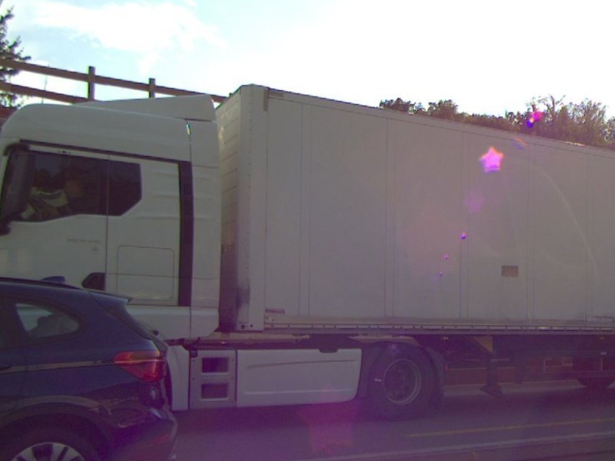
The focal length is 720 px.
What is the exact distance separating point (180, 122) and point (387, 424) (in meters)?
4.23

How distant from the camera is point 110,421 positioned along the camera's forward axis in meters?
5.17

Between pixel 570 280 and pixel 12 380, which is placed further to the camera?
pixel 570 280

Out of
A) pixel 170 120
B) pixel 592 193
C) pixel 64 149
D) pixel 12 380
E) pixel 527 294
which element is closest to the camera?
pixel 12 380

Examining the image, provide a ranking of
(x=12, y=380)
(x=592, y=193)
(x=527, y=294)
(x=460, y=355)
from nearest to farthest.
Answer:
1. (x=12, y=380)
2. (x=527, y=294)
3. (x=592, y=193)
4. (x=460, y=355)

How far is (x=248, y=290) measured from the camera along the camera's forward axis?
28.5ft

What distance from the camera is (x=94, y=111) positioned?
8.51m

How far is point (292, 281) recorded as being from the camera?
8967 millimetres

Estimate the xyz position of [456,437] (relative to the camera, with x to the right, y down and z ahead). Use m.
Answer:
(1.66, 2.24, 7.82)

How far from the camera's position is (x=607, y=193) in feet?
36.7

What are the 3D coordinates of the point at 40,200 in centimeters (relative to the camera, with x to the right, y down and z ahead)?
(-281, -28, 833)

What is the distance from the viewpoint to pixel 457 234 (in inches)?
392

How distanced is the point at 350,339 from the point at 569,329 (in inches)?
155

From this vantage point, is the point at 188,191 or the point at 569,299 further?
the point at 569,299

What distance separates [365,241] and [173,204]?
7.96 ft

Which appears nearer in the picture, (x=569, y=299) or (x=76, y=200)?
(x=76, y=200)

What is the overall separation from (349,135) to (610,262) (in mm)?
4905

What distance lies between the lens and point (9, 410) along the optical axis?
4.64m

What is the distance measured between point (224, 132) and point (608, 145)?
6.12 m

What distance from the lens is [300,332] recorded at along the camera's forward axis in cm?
1075

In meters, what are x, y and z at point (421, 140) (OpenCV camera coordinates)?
(1.56, -1.18, 9.89)

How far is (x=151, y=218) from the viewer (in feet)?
27.7

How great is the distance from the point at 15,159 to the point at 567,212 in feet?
24.6
